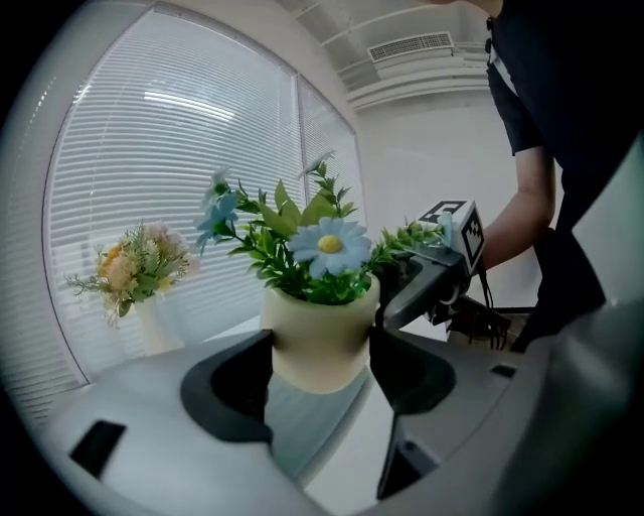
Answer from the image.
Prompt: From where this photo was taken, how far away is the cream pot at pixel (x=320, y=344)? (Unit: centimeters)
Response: approx. 7.6 centimeters

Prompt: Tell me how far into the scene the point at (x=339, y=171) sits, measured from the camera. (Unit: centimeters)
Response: approx. 118.8 centimeters

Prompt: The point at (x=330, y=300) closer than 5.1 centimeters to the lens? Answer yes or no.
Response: no

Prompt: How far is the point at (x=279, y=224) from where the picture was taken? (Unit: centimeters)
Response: approx. 8.5 centimeters

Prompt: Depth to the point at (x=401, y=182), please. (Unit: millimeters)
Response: approx. 1439 millimeters

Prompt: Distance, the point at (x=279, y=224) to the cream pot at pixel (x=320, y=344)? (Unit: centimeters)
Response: approx. 7.2 centimeters

